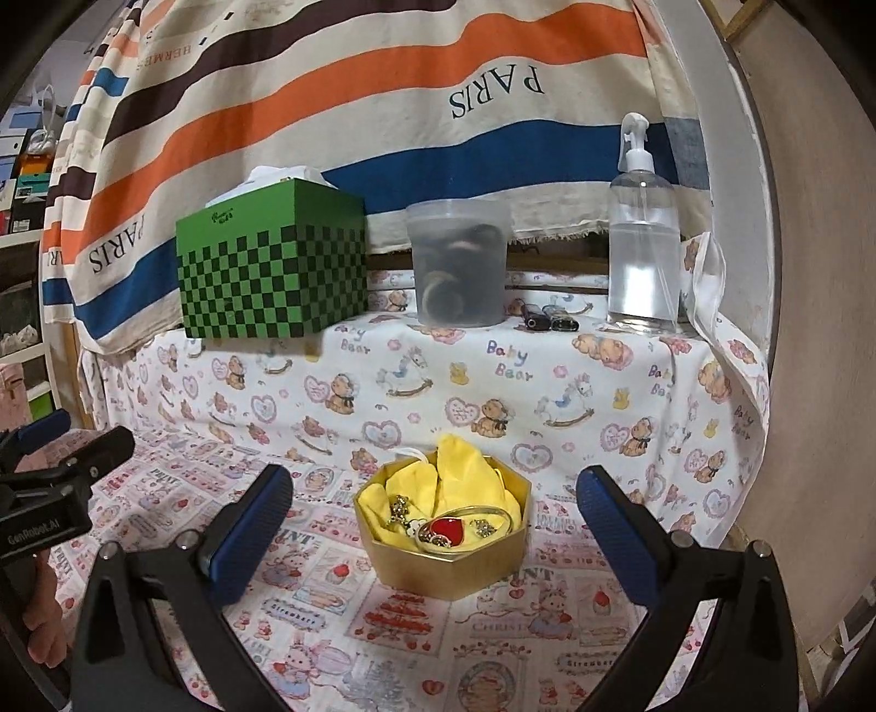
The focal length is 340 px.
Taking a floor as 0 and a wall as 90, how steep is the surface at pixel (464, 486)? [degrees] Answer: 40
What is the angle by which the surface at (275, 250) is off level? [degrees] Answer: 87
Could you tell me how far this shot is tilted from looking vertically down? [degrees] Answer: 76
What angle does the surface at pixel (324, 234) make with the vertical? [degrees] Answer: 0
